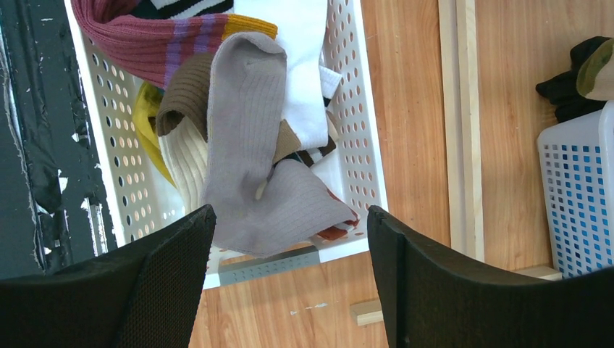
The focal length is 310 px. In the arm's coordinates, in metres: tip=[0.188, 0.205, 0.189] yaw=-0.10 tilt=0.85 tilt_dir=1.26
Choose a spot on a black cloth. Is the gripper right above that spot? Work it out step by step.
Black cloth: pixel (557, 90)
Going straight down, the gripper lands at: (265, 189)
Error right in the image ≈ 0.337 m
Error up in the image ≈ 0.105 m
Image right, in the arm's axes = (cos(yaw), sin(yaw)) = (cos(-0.10), sin(-0.10)) = (0.995, -0.100)
Image up, in the arm's axes = (-sin(yaw), cos(yaw)) = (0.100, 0.995)
Move = error right × image right + error up × image up = 0.337 × (0.995, -0.100) + 0.105 × (0.100, 0.995) = (0.346, 0.071) m
Target = tip + move = (0.188, 0.205) + (0.346, 0.071) = (0.534, 0.276) m
Distance to move = √(0.346² + 0.071²) = 0.353 m
Lined up (within 0.02 m)? 0.353 ≥ 0.02, so no
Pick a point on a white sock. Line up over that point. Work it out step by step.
White sock: pixel (297, 16)
Going straight down, the gripper lands at: (265, 189)
Error right in the image ≈ 0.027 m
Error up in the image ≈ 0.147 m
Image right, in the arm's axes = (cos(yaw), sin(yaw)) = (cos(-0.10), sin(-0.10)) = (0.995, -0.100)
Image up, in the arm's axes = (-sin(yaw), cos(yaw)) = (0.100, 0.995)
Move = error right × image right + error up × image up = 0.027 × (0.995, -0.100) + 0.147 × (0.100, 0.995) = (0.042, 0.144) m
Target = tip + move = (0.188, 0.205) + (0.042, 0.144) = (0.230, 0.349) m
Distance to move = √(0.042² + 0.144²) = 0.150 m
Already lined up (within 0.02 m)? 0.150 ≥ 0.02, so no
